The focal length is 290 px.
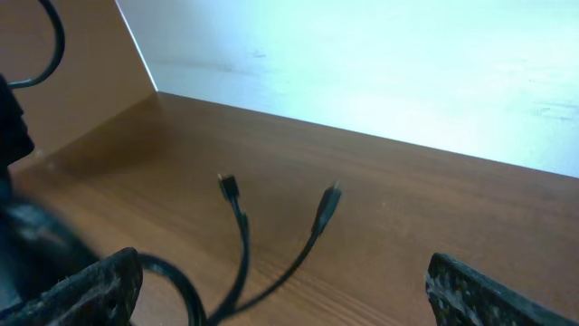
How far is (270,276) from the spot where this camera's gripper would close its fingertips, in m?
0.40

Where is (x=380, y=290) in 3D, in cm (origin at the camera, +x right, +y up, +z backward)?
(13.5, -18.7, -42.5)

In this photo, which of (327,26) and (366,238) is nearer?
(366,238)

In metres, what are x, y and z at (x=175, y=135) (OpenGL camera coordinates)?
(-0.315, 0.074, -0.830)

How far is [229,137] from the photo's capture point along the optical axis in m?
0.79

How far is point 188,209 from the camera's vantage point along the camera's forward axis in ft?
1.98

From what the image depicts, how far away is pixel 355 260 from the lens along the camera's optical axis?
0.47 m

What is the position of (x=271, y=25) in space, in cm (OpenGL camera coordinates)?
(-3.5, 31.0, -66.9)

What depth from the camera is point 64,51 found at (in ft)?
2.71

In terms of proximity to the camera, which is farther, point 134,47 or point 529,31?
point 134,47

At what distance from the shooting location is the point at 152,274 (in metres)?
0.50

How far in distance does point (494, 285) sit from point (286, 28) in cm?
67.1

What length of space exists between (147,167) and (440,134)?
684 mm

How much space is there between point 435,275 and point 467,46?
1.739 ft

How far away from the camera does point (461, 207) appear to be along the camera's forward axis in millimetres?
512

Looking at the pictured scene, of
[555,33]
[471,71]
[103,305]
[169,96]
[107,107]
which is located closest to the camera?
[103,305]

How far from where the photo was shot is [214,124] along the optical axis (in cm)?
84.8

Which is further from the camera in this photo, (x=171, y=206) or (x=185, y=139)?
(x=185, y=139)

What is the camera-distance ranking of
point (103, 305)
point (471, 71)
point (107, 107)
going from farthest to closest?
point (107, 107)
point (471, 71)
point (103, 305)

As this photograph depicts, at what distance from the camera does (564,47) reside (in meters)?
0.43

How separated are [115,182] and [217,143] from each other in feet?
0.86

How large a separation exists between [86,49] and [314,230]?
0.86m

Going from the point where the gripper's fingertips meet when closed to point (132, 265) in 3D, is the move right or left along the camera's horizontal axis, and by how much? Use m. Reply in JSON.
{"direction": "left", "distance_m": 0.046}

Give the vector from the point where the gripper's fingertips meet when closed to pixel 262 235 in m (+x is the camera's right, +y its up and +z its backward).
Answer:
(-0.044, -0.098, -0.432)

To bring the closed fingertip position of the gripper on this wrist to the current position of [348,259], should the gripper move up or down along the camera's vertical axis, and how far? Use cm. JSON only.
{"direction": "down", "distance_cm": 12.1}

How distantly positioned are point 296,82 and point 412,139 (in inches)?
12.05

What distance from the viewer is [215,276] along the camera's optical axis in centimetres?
47.8
